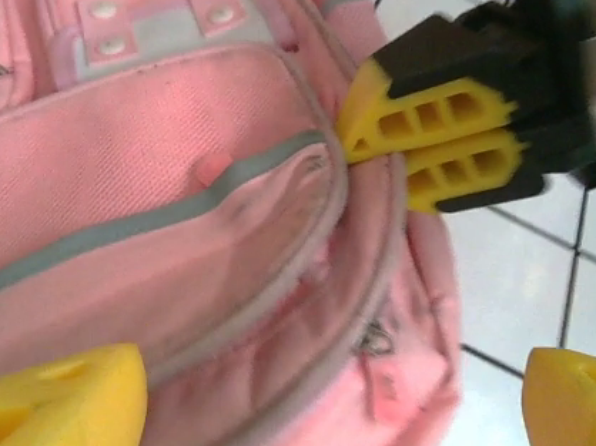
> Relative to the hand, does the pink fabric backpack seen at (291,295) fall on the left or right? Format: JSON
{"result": "left"}
